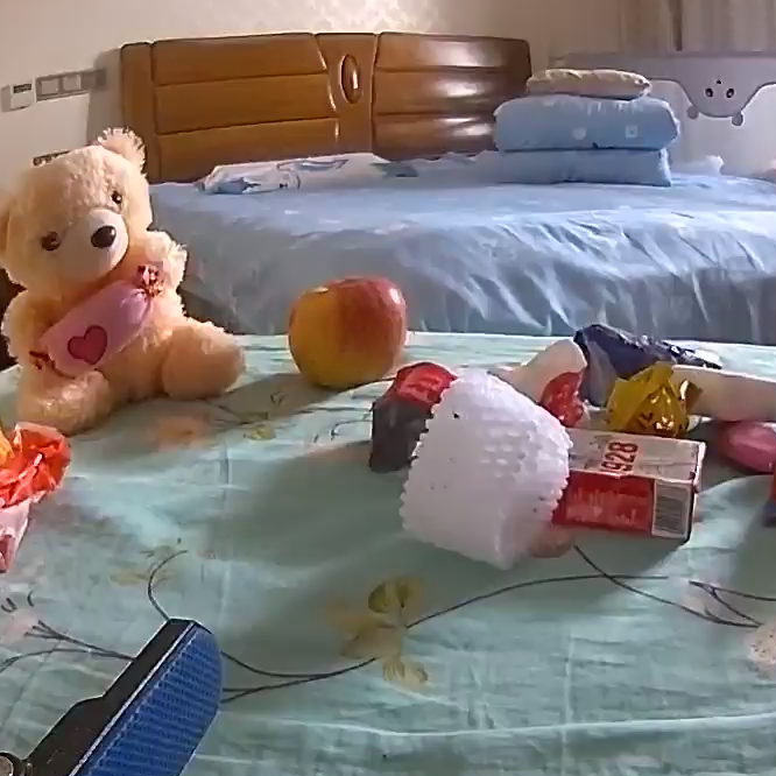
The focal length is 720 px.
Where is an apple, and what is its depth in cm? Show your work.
Pixel: (346, 332)
Edges: (288, 333), (407, 333)
Span in pixels = 407 - 288 = 119 px
Real span ≈ 9.1 cm
Depth = focal length * real span / span in pixels = 720 * 9.1 / 119 = 55.1 cm
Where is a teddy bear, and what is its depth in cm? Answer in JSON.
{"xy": [101, 286], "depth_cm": 46.5}
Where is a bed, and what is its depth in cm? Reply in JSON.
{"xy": [591, 251], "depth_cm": 83.9}
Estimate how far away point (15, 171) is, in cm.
200.1
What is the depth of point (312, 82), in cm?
247.7
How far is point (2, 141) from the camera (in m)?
1.94
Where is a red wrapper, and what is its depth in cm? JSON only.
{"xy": [14, 478], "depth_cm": 33.9}
